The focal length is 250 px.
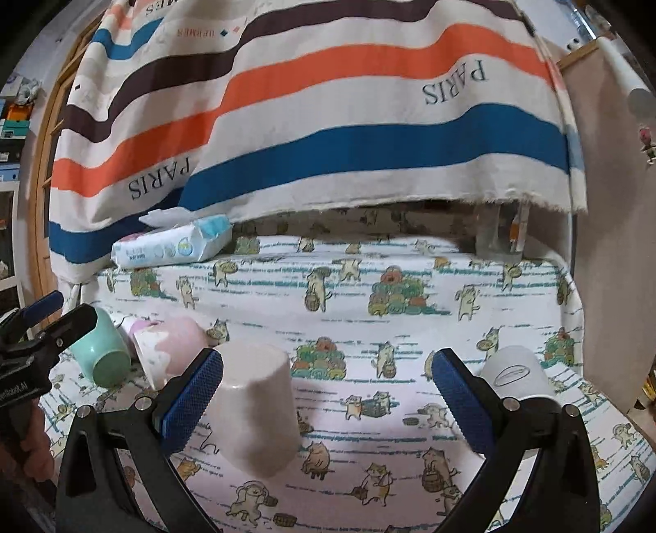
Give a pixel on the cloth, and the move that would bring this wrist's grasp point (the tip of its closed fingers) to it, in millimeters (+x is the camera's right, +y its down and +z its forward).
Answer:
(369,328), offset (53, 30, 187)

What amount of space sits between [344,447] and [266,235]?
0.373 meters

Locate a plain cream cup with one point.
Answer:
(256, 406)

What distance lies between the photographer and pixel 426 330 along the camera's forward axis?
0.311 m

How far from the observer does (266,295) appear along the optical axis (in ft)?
1.047

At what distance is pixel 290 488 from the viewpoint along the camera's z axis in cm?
14.9

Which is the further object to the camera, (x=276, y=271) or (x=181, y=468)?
(x=276, y=271)

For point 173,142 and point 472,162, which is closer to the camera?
point 472,162

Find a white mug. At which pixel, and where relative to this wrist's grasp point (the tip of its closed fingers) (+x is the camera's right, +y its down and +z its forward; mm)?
(515, 377), offset (163, 52, 33)

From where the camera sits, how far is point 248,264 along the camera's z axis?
1.039ft

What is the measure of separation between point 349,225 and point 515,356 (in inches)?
13.45

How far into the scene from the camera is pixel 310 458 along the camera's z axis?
18.3cm

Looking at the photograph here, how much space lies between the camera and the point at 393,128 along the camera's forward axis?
288 mm

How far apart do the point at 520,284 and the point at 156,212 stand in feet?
1.837

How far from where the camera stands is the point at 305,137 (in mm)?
313

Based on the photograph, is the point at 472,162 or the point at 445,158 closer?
the point at 472,162

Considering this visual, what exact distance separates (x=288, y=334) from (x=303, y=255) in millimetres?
111

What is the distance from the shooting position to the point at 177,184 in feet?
1.253

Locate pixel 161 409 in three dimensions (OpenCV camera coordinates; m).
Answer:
(-0.056, 0.044, 0.062)

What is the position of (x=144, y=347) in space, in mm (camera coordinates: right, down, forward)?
(-217, 83, 231)
